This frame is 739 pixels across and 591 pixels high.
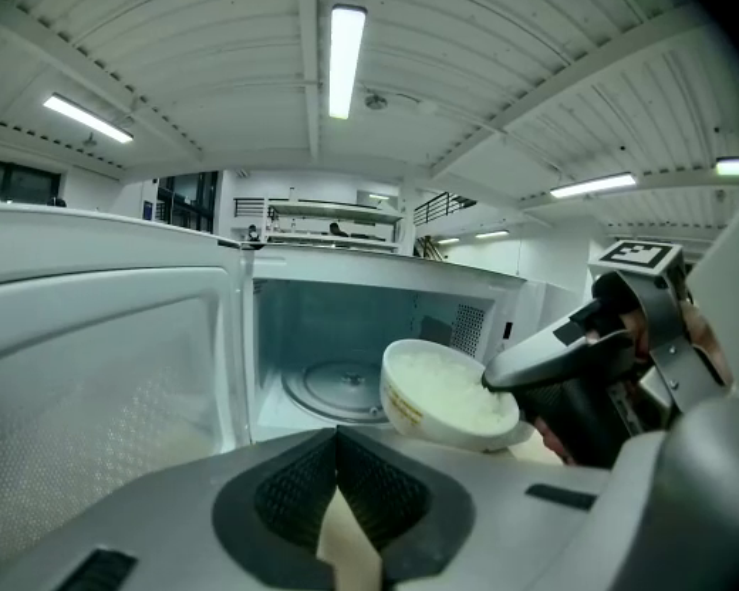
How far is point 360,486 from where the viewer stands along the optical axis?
0.233ft

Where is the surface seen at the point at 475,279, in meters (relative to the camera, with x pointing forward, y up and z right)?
(0.248, 0.021, 0.124)

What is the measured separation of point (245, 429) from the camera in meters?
0.192

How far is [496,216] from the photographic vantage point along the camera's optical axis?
5193 millimetres

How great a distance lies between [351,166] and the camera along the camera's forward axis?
10.691ft

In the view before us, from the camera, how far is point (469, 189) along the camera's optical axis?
373.3cm

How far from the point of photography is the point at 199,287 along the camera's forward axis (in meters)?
0.121

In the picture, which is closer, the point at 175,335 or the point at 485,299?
the point at 175,335

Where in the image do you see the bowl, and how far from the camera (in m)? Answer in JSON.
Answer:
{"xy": [445, 392], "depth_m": 0.142}

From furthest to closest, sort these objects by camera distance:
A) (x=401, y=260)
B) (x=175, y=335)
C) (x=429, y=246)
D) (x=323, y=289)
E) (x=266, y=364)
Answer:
(x=429, y=246)
(x=323, y=289)
(x=266, y=364)
(x=401, y=260)
(x=175, y=335)

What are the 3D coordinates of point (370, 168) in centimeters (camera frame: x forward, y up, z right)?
(331.6, 207.3, 5.9)

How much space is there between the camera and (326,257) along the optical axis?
20.9 cm

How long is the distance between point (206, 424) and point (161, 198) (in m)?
5.902

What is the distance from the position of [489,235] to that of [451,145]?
3741mm

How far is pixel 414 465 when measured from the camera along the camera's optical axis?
0.061 metres

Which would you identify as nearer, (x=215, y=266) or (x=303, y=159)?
(x=215, y=266)

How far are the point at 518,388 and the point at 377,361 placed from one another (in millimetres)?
342

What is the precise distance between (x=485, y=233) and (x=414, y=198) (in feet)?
11.426
